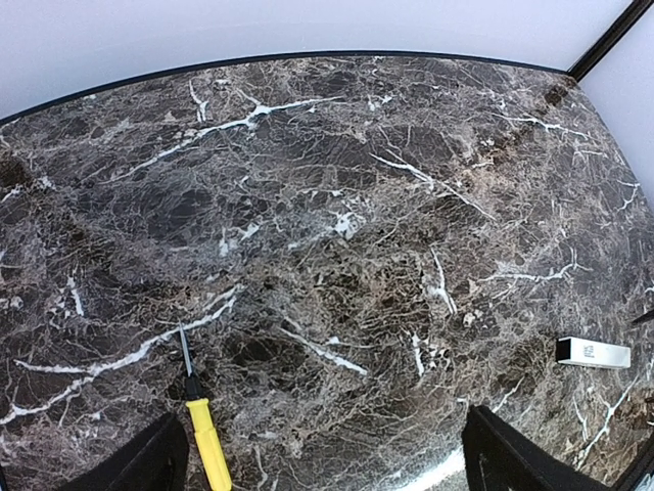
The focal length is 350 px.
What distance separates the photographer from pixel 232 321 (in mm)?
288

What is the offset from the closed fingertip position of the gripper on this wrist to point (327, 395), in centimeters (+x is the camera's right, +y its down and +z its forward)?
(0.5, 7.2, 18.9)

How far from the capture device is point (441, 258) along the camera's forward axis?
0.351 metres

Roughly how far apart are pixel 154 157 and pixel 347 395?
29.6 centimetres

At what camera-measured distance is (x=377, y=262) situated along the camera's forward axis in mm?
334

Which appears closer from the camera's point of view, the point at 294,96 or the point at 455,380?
the point at 455,380

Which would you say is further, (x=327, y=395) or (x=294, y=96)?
(x=294, y=96)

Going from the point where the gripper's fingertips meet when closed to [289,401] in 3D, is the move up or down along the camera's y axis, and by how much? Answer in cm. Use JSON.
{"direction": "down", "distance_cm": 7.5}

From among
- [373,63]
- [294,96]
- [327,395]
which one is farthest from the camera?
[373,63]

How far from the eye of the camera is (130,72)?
0.366 m

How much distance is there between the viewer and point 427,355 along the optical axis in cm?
31.0

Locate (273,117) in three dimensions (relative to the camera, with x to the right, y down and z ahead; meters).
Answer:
(-0.051, -0.145, 0.372)

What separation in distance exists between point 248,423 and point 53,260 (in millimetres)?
236

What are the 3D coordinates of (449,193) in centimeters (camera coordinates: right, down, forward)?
(15.0, -6.1, 38.3)

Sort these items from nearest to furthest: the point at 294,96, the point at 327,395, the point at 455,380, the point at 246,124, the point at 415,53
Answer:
the point at 327,395 → the point at 455,380 → the point at 246,124 → the point at 294,96 → the point at 415,53

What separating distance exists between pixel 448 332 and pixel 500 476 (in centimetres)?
26.6

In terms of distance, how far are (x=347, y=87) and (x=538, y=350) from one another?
0.392 meters

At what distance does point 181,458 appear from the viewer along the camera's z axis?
0.281 feet

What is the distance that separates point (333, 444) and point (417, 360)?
0.356 feet

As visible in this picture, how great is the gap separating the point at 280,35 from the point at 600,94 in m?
0.765

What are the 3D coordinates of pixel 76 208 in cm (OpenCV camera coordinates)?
(-24.2, -3.9, 29.1)

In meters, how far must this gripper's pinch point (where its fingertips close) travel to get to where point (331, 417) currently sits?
0.204

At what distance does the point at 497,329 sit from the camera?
335 millimetres

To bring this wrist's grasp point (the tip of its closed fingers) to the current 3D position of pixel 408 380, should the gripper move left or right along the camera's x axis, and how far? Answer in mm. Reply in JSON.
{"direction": "right", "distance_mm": 79}

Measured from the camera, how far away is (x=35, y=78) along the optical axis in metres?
0.299

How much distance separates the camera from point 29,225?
273 millimetres
